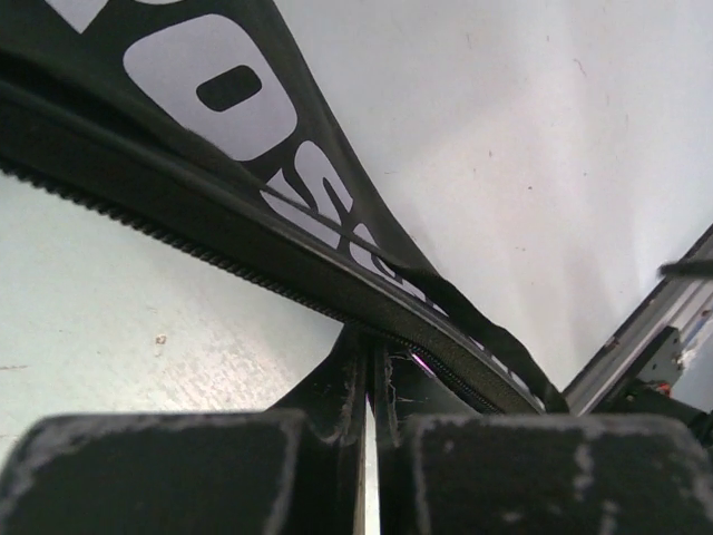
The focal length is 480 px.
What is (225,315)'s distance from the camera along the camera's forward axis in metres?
0.230

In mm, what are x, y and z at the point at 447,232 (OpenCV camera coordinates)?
(56, -21, 292)

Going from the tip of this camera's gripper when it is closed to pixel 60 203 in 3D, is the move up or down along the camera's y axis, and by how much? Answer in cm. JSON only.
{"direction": "up", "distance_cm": 4.3}

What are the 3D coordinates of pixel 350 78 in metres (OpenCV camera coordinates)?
(-0.003, -0.093, 0.237)

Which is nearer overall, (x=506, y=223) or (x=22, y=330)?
(x=22, y=330)

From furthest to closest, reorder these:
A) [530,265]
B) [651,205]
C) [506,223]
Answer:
[651,205] > [530,265] > [506,223]

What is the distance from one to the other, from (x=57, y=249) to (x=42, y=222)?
1.1cm

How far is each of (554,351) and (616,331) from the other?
0.093m

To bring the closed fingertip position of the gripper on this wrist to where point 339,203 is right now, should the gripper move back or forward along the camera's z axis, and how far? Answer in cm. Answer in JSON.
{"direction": "forward", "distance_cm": 3.2}

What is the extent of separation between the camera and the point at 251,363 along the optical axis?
24.3 centimetres

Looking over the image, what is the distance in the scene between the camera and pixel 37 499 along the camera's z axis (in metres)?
0.032

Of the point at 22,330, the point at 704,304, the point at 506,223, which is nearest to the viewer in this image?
the point at 22,330

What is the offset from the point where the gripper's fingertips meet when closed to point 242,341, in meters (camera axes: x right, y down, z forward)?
(-0.061, 0.018, 0.088)

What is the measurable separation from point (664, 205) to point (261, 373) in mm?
392

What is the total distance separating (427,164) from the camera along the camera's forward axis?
0.894 ft

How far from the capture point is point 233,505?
0.102 feet

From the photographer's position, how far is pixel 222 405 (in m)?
0.239

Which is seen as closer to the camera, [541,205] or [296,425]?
[296,425]

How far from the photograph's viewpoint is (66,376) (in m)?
0.201

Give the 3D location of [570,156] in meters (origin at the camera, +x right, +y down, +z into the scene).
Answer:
(0.155, -0.080, 0.338)

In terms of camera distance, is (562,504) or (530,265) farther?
(530,265)

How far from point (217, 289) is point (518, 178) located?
0.206 m

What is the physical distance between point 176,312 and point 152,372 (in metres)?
0.029

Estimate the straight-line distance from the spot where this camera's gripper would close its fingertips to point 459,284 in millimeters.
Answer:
169

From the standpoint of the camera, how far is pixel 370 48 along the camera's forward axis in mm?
239

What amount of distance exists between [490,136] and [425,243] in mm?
80

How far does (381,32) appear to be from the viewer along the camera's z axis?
240mm
